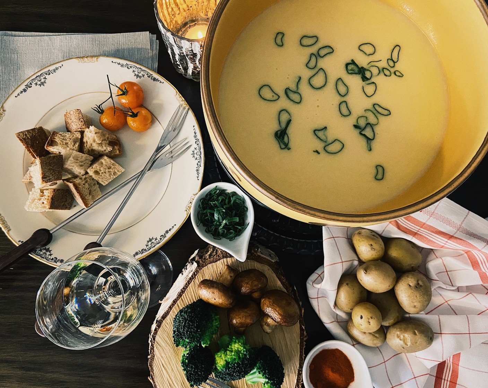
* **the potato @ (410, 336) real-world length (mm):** 50
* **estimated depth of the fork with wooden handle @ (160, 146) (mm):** 618
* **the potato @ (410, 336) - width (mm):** 36
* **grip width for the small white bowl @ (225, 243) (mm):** 64
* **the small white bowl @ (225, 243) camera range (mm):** 562
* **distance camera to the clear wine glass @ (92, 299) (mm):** 608
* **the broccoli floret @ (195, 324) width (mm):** 57
